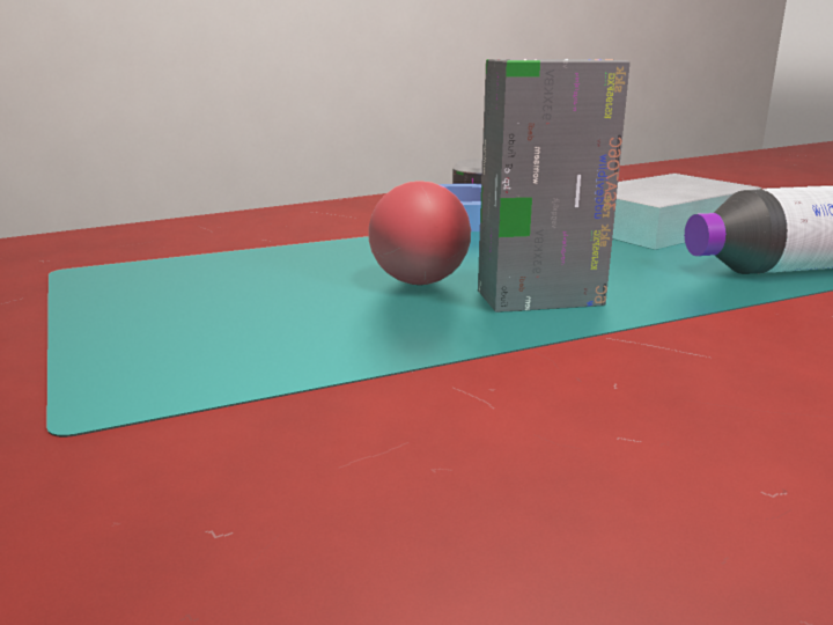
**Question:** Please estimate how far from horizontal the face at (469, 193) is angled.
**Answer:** 90°

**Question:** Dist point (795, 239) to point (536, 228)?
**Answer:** 199 millimetres

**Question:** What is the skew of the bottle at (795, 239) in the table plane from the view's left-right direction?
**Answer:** 13°

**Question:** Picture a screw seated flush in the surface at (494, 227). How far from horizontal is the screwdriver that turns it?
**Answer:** 0°

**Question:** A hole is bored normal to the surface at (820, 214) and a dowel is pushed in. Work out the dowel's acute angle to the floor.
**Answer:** 34°

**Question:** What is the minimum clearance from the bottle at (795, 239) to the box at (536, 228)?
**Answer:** 89 millimetres

